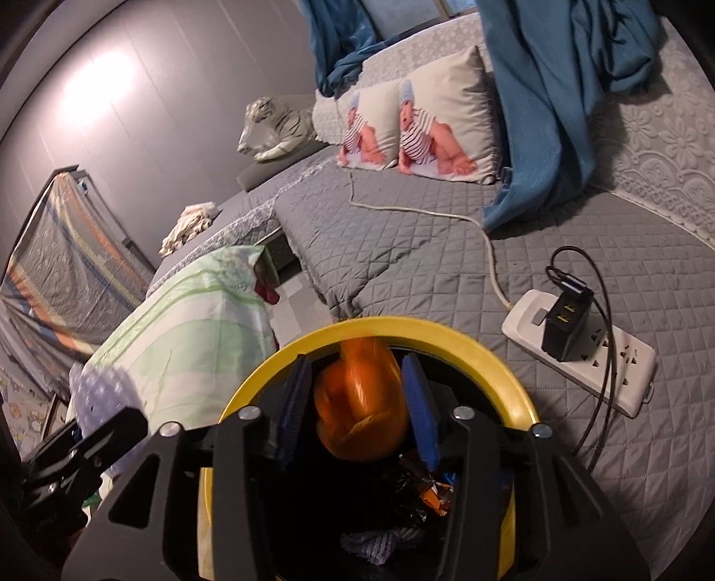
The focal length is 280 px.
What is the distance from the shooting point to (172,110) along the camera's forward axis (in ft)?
4.88

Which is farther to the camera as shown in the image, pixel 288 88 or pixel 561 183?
pixel 288 88

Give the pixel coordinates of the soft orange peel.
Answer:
[359, 411]

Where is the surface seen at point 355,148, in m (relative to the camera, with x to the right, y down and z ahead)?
(-0.010, -0.586, 1.028)

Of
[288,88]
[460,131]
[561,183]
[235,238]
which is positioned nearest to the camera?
[561,183]

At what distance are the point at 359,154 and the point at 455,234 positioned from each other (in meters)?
0.70

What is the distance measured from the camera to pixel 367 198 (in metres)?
0.79

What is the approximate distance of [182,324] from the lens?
0.40 meters

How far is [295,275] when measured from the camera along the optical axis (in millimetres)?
1527

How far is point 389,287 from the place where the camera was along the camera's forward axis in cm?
46.0

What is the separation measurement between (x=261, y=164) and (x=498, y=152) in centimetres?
180.8

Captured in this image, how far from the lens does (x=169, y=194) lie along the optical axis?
1.81 m

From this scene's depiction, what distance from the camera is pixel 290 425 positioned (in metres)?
0.08

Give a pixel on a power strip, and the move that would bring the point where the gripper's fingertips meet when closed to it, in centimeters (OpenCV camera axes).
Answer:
(580, 353), offset (23.2, 2.9, 8.3)

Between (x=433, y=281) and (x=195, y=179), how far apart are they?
7.395 feet

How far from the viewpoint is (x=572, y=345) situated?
213 mm

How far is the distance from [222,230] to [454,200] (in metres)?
1.20

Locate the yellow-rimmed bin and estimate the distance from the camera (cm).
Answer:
[446, 330], 21.9 cm

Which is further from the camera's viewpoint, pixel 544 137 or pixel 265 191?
pixel 265 191

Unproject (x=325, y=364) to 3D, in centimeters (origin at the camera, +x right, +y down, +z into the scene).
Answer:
(-3.2, 7.5, 26.9)
